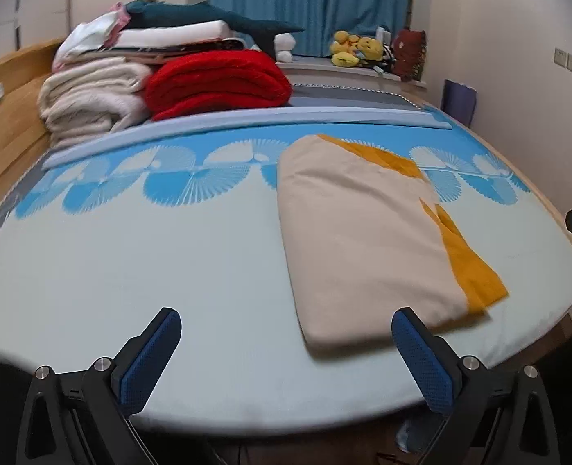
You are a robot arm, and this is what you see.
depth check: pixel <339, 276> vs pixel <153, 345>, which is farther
pixel <339, 276>
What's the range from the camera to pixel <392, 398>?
approx. 0.227 m
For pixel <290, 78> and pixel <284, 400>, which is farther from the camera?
pixel <290, 78>
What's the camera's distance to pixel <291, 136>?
approx. 0.737 m
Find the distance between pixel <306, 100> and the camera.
approx. 1.050 m
